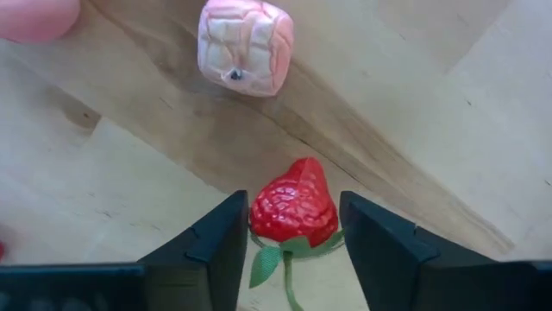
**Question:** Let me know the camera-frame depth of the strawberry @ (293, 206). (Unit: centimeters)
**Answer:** 9.3 centimetres

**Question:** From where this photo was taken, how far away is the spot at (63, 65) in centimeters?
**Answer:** 9.8 centimetres

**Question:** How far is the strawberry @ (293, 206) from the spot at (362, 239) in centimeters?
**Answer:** 2.4 centimetres

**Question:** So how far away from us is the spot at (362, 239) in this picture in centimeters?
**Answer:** 8.7 centimetres

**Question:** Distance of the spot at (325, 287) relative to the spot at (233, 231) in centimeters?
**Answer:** 7.5 centimetres

